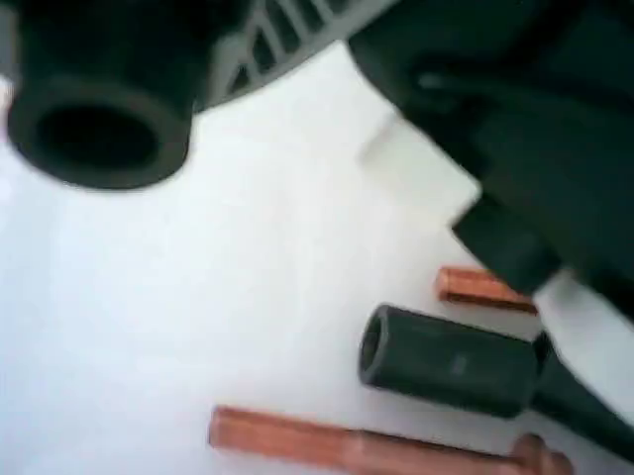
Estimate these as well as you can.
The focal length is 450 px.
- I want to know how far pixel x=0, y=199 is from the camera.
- approximately 9.1 inches
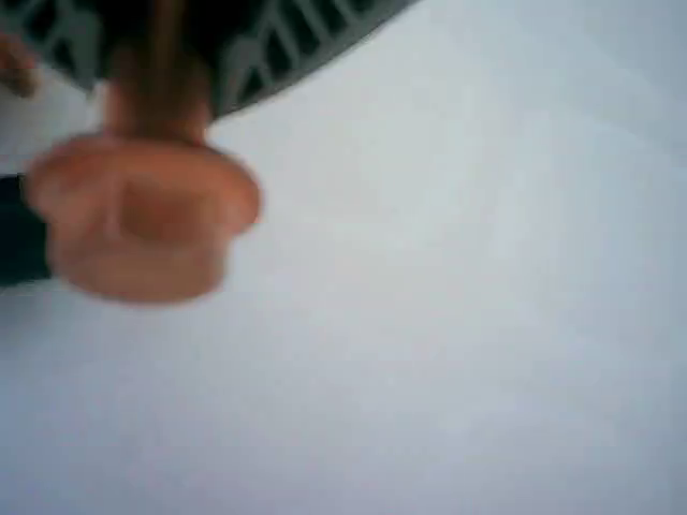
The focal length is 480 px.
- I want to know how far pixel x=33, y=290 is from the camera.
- approximately 9.2 inches
